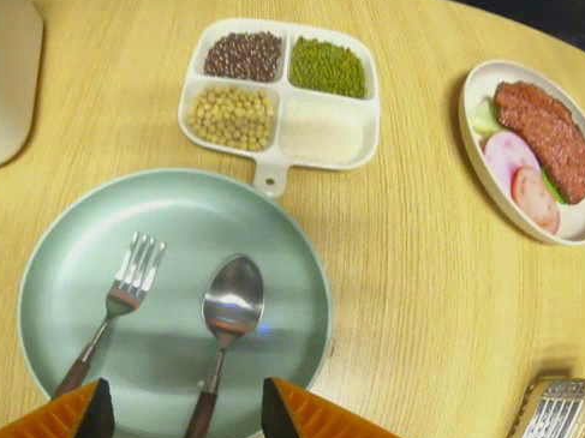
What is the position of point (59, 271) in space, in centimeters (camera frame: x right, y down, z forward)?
(-16.4, 4.4, 24.3)

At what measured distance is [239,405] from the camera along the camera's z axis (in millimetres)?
233

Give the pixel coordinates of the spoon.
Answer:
[216,354]

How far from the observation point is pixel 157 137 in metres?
0.307

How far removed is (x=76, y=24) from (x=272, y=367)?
447mm

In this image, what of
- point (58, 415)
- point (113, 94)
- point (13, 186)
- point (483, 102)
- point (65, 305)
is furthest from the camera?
point (483, 102)

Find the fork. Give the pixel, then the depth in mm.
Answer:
[115,309], 244 mm

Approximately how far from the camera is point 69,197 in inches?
11.00

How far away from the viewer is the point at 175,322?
0.829 feet

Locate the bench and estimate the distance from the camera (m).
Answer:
[430,309], 0.287 m

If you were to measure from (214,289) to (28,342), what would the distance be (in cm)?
13.8

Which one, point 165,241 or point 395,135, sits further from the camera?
point 395,135

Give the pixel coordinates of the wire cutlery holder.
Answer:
(572, 429)

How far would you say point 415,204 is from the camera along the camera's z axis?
31.4 centimetres

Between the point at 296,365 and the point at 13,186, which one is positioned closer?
the point at 296,365

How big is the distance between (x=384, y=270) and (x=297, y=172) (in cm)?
11.0

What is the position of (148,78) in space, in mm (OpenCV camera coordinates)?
(-127, -153, 327)

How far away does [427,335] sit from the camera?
11.04 inches

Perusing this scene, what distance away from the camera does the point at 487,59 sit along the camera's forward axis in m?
0.397

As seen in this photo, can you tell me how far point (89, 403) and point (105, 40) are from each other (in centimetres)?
39.6

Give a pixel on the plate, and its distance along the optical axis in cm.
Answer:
(82, 261), 25.1 cm

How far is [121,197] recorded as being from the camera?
25.9 centimetres
